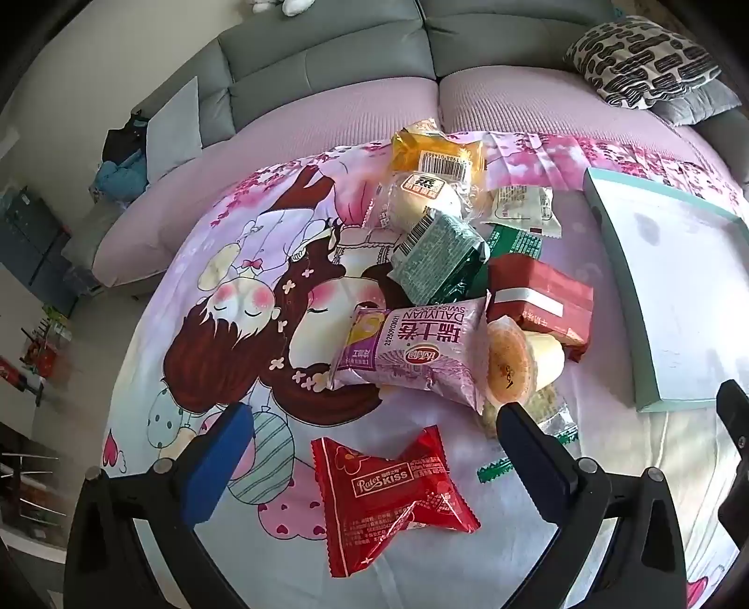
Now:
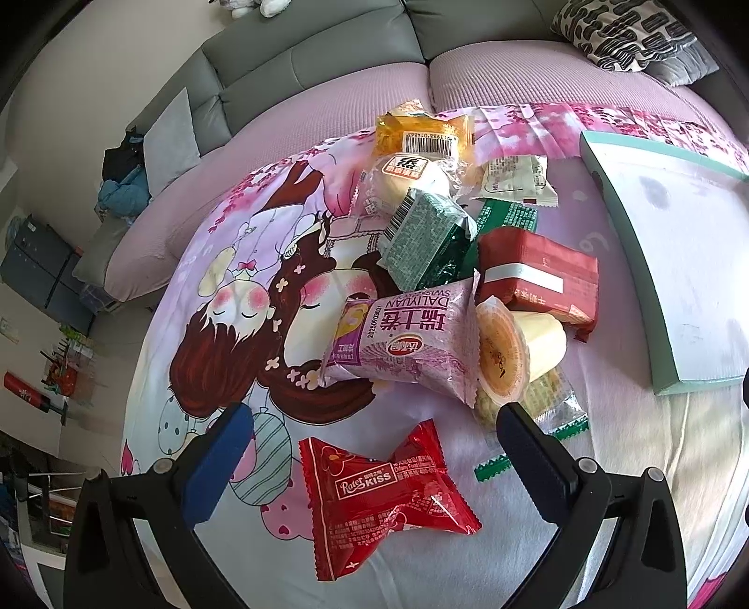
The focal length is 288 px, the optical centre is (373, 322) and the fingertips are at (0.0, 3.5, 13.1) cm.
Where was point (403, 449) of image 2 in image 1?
[412, 451]
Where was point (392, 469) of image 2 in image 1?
[409, 468]
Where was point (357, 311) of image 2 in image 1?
[372, 319]
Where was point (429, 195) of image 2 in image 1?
[448, 216]
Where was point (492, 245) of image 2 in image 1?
[502, 269]
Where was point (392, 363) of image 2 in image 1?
[408, 370]
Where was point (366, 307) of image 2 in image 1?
[382, 316]
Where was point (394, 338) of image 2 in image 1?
[412, 347]
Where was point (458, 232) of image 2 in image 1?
[473, 254]
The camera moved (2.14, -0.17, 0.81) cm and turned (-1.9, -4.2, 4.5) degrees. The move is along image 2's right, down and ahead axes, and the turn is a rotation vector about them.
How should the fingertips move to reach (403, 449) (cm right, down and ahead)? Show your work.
Match in image 1: (412, 451)
Lens distortion: small
With the camera's turn undone = (412, 451) rotated by (1.9, 4.2, -4.5) degrees = (443, 437)
Shift in x = 443 - 403 = 40 px
Pixels from centre = 443 - 373 = 70 px
Depth = (focal length · move right - pixels from centre · move ahead) / shift = (288 · 2.14 - 70 · 0.81) / 40 = (616.32 - 56.7) / 40 = 559.62 / 40 = 14.0 cm
Right of the camera ≈ 1.6 cm
Down from the camera ≈ 6.7 cm
From the fingertips = (right, down, depth) - fingertips = (1.6, 6.7, 14.0) - (0.0, 3.5, 13.1) = (1.6, 3.2, 0.9) cm
Between the fingers? no
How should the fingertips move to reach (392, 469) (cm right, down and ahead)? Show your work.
Match in image 1: (409, 468)
Lens distortion: large, but it mostly cancels out here
With the camera's turn undone = (409, 468) rotated by (1.9, 4.2, -4.5) degrees = (441, 454)
Shift in x = 441 - 392 = 49 px
Pixels from centre = 441 - 373 = 68 px
Depth = (focal length · move right - pixels from centre · move ahead) / shift = (288 · 2.14 - 68 · 0.81) / 49 = (616.32 - 55.08) / 49 = 561.24 / 49 = 11.5 cm
Right of the camera ≈ 0.9 cm
Down from the camera ≈ 6.5 cm
From the fingertips = (right, down, depth) - fingertips = (0.9, 6.5, 11.5) - (0.0, 3.5, 13.1) = (0.9, 3.0, -1.6) cm
Between the fingers? no
